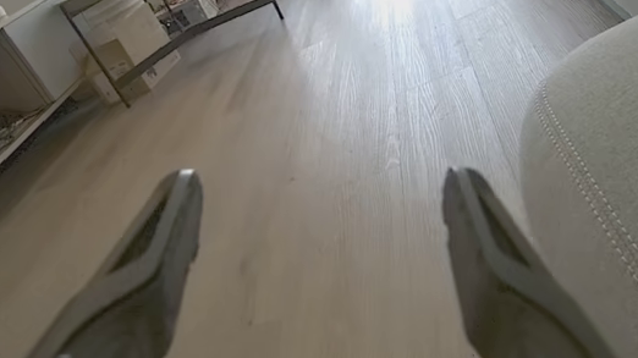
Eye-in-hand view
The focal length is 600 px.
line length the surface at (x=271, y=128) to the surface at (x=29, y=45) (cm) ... 125.7
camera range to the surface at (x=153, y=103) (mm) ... 2376
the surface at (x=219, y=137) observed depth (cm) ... 173.2
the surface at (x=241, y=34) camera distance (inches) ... 103.0
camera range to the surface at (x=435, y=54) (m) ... 1.491
